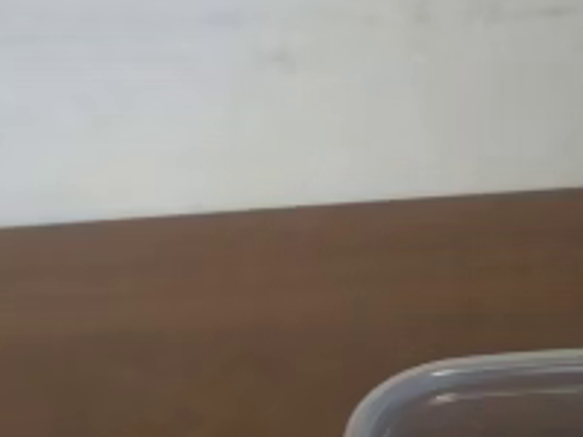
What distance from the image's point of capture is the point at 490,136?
603mm

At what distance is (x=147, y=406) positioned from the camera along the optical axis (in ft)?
1.460

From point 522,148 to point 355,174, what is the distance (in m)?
0.109

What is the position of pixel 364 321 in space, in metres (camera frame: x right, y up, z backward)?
(0.039, -0.053, -0.489)

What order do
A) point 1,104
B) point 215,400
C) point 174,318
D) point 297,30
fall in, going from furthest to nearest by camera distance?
point 1,104 → point 297,30 → point 174,318 → point 215,400

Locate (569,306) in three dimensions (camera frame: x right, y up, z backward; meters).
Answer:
(0.143, -0.045, -0.477)

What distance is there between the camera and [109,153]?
2.099ft

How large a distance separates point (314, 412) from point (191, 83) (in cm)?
26.4

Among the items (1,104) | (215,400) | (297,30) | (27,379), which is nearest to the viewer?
(215,400)

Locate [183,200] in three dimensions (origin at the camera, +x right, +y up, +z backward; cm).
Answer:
(-7.0, 1.0, -64.8)

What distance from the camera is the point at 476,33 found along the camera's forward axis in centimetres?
57.8

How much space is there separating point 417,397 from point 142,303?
269 mm

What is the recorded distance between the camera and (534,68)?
582mm

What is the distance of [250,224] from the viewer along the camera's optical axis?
0.624 metres

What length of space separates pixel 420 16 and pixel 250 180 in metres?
0.153

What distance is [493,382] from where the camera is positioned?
0.304 meters

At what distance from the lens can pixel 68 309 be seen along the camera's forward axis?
1.797 ft

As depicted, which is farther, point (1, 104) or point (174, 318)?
point (1, 104)

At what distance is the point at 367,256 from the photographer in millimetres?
557

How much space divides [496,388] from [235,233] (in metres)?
0.327

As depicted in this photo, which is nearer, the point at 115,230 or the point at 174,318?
the point at 174,318

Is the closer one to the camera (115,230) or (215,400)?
(215,400)

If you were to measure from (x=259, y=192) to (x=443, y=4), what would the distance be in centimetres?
16.9
